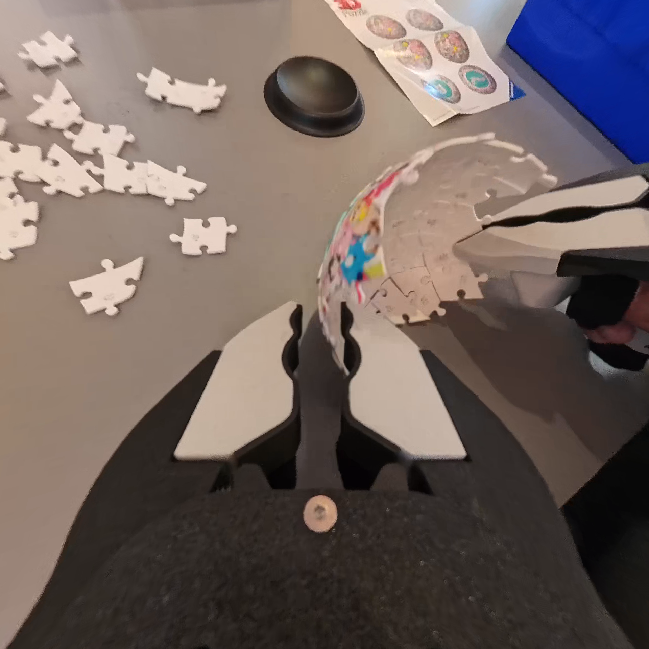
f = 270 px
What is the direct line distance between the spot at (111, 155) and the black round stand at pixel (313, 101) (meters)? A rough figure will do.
0.16 m.
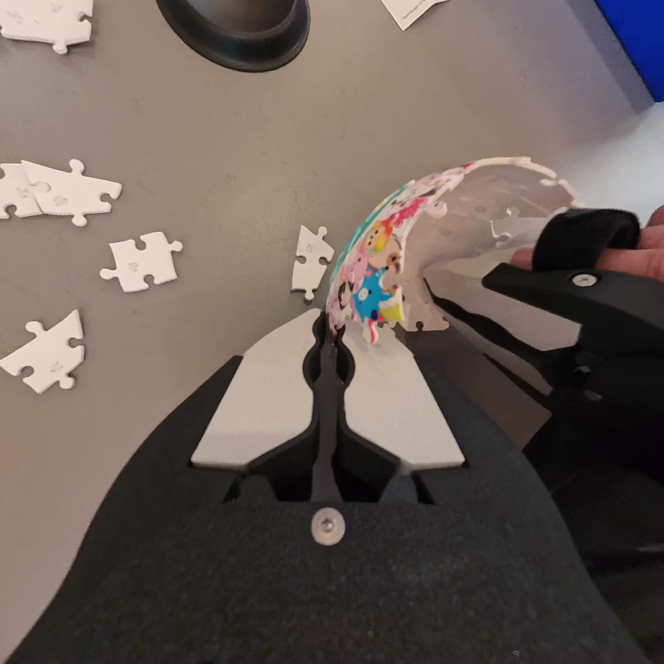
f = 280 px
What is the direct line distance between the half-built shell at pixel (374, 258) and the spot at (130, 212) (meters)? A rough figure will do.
0.15 m.
